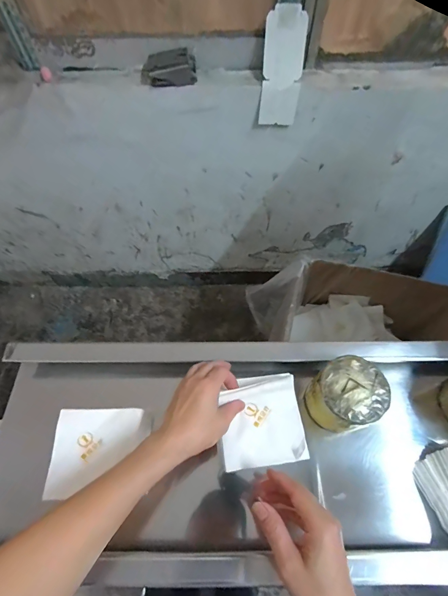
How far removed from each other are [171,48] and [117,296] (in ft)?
3.796

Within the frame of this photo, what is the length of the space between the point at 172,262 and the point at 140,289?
274mm

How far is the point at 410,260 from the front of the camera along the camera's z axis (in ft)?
4.742

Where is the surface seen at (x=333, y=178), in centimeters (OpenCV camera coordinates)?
(38.4, -41.6, 111.2)

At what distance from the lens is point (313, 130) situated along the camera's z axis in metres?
0.949

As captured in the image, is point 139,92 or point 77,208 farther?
point 77,208

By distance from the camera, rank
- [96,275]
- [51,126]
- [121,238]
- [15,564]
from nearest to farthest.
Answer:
[15,564] → [51,126] → [121,238] → [96,275]

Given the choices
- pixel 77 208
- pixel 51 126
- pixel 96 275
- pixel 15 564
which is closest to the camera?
pixel 15 564

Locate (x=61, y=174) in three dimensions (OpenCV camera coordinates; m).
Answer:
(-0.559, -0.422, 1.113)

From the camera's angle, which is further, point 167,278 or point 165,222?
point 167,278

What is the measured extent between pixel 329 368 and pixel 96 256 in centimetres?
131.6

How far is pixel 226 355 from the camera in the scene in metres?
0.519

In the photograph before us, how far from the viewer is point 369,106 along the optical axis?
0.869 meters

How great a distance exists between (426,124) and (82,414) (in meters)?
1.129

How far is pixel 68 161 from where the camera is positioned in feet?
3.503

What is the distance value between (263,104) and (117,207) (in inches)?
25.51

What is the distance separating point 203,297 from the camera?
5.610 feet

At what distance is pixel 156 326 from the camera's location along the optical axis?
5.278 ft

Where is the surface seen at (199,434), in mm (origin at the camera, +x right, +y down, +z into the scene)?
(-29, 163, 370)

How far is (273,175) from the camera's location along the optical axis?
110.7 cm

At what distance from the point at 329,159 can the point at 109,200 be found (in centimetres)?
79.3

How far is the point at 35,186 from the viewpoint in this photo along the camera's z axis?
1167mm

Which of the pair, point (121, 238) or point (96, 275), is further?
point (96, 275)
